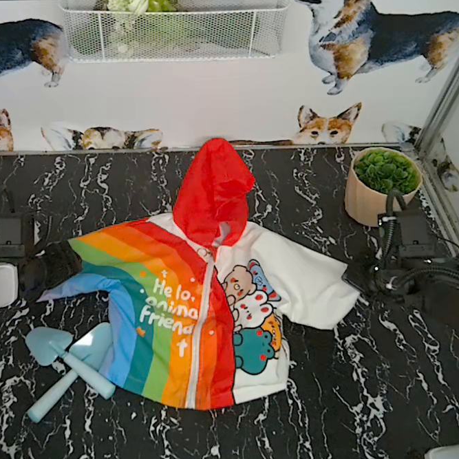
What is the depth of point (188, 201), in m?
1.10
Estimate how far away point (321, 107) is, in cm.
120.6
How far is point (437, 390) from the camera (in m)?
0.87
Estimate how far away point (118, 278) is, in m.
0.98
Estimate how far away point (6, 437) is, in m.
0.83
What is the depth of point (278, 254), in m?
1.00
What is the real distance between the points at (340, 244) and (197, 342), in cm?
38.4
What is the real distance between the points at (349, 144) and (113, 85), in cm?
59.8
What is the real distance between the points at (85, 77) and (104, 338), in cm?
56.7
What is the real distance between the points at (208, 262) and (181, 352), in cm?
19.6
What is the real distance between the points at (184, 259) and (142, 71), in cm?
42.4
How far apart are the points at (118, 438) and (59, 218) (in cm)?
47.1
